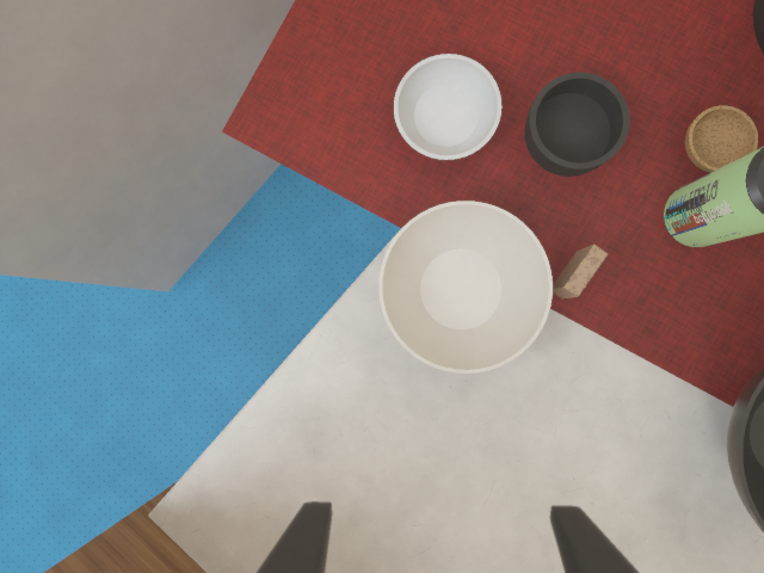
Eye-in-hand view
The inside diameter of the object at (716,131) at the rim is 4.9 centimeters.
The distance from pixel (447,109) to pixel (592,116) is 12.3 centimeters.
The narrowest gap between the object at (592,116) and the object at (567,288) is 6.2 centimeters.
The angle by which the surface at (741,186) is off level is 89°.
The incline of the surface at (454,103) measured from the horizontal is 0°.
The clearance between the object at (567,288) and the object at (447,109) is 11.6 centimeters.
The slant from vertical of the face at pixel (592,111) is 90°.
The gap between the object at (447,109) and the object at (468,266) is 4.5 centimeters.
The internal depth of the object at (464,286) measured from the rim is 4.4 centimeters.
